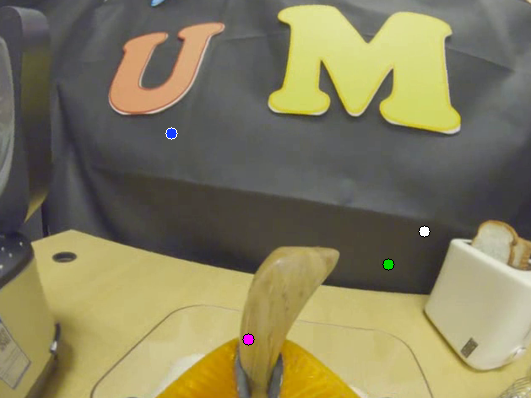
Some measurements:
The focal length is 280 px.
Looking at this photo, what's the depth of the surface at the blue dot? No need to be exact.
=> 627 mm
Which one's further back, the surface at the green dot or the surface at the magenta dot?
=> the surface at the green dot
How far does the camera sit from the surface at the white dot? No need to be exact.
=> 474 mm
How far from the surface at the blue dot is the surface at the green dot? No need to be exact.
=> 584 mm
